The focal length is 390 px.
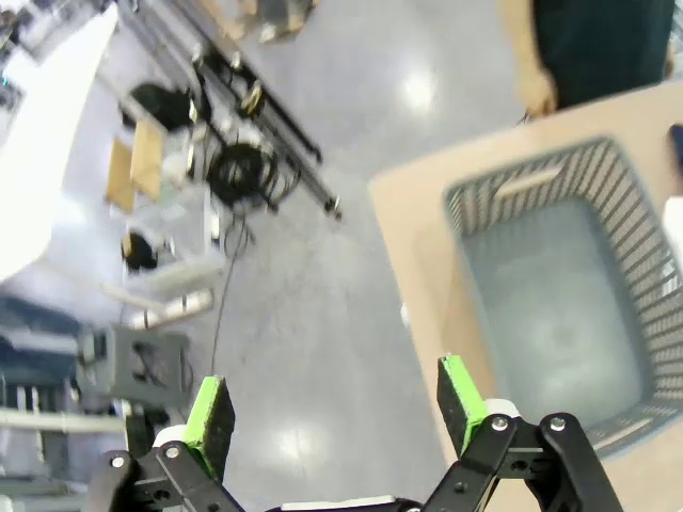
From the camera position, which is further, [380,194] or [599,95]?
[599,95]

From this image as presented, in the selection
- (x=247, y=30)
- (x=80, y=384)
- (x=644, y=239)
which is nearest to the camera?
(x=644, y=239)

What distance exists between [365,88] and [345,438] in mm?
1542

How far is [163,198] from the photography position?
5.633 feet

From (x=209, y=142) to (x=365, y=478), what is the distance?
178.8 cm

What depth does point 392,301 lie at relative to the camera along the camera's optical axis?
54.49 inches

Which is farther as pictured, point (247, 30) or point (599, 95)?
point (247, 30)

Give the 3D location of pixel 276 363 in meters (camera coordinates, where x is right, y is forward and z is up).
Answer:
(-0.246, 1.446, -0.406)

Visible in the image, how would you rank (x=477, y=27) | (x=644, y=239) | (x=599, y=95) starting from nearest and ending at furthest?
(x=644, y=239) → (x=599, y=95) → (x=477, y=27)

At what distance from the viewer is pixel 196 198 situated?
170.2 cm

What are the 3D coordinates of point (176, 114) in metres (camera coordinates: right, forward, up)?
(-0.891, 1.872, 0.783)

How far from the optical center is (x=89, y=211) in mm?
2318

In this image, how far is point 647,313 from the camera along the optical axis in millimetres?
355

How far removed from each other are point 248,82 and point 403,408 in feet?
3.87

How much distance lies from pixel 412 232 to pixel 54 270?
1.24 metres

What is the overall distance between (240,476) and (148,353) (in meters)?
0.75

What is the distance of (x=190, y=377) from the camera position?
5.093 feet

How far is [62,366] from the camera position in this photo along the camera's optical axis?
67.55 inches

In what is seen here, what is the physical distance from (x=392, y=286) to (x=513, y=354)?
0.98 m

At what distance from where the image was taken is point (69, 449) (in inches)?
64.12

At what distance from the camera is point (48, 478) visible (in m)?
1.61

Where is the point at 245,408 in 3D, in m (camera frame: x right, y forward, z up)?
(-0.375, 1.424, -0.594)

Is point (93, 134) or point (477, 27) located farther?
point (93, 134)
